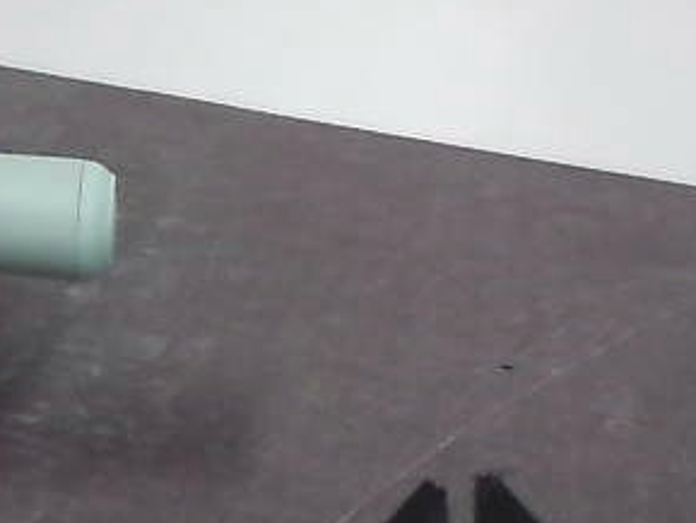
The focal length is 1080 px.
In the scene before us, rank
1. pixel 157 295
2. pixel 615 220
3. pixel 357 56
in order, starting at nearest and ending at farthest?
pixel 157 295
pixel 615 220
pixel 357 56

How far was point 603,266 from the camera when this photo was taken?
59.2 centimetres

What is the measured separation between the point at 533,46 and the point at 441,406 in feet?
1.13

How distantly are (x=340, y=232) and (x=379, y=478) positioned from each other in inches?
8.31

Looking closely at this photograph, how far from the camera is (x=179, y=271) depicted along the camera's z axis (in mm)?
512

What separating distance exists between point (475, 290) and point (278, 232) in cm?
10.7

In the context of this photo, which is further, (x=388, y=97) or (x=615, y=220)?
(x=388, y=97)

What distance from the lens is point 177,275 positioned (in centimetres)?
50.9

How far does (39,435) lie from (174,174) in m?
0.26

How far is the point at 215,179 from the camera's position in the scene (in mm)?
619

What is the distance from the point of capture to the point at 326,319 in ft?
1.61

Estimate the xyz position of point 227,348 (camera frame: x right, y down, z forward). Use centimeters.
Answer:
(-4.9, 3.6, 45.7)

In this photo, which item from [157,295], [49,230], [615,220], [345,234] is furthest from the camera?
[615,220]

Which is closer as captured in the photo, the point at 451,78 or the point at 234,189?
the point at 234,189

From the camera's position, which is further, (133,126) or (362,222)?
(133,126)

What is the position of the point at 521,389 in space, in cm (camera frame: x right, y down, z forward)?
(7.4, 5.5, 46.0)

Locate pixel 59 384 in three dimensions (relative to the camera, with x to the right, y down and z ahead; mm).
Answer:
(-106, 46, 416)

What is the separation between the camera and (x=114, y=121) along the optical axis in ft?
2.23

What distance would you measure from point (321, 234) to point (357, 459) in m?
0.20

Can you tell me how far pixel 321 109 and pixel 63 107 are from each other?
0.16 metres

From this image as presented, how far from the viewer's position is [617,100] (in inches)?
28.18

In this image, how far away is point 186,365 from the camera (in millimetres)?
441

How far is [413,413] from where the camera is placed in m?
0.43
